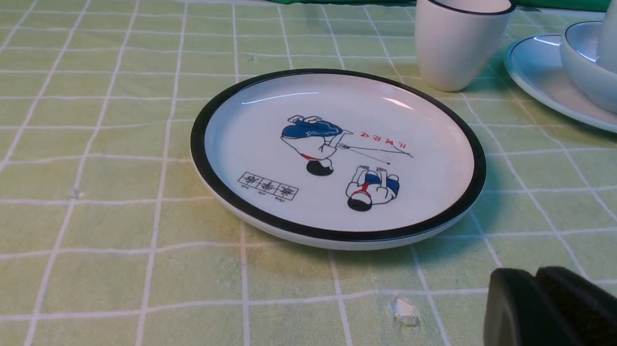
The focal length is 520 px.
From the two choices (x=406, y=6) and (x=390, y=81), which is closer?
(x=390, y=81)

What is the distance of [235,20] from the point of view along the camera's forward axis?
20.61 inches

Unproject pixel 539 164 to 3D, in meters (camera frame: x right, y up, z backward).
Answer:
(0.167, 0.006, -0.368)

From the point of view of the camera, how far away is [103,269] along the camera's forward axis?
26.6 cm

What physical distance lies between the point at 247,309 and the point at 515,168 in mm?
218

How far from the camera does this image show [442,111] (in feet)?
1.22

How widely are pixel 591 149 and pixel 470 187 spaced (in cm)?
14.5

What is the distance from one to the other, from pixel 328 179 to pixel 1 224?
183mm

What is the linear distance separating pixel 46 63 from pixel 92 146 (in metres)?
0.13

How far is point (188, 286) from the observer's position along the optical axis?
26.2 cm

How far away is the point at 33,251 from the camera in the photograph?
27.3 centimetres

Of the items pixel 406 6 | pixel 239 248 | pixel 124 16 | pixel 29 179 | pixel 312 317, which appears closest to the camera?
pixel 312 317

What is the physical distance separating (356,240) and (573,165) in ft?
0.66

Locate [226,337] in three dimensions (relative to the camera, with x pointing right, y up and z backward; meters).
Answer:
(-0.038, -0.076, -0.241)

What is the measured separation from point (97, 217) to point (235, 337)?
11.1cm

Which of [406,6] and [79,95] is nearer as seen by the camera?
[79,95]

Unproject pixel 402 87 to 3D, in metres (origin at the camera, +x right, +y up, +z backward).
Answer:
(0.072, 0.065, -0.395)

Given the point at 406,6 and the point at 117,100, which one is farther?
the point at 406,6

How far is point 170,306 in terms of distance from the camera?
252mm

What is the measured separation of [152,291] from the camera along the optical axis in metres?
0.26

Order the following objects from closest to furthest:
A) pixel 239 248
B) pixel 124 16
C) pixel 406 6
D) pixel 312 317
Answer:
1. pixel 312 317
2. pixel 239 248
3. pixel 124 16
4. pixel 406 6

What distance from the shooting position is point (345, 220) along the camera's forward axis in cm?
29.9

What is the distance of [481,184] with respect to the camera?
1.024ft
